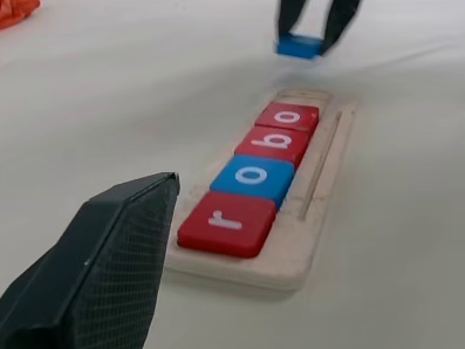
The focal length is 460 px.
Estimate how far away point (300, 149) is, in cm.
22.4
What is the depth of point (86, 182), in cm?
21.8
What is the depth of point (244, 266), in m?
0.161
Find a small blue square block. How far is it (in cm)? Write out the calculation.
Pixel: (247, 175)
Endpoints: (223, 168), (289, 186)
Size in the image = sqrt((289 - 223)^2 + (186 - 168)^2) = 68 px
True size ≈ 3.1 cm
Depth = focal length * true size / size in the image = 460 * 3.1 / 68 = 21.0 cm
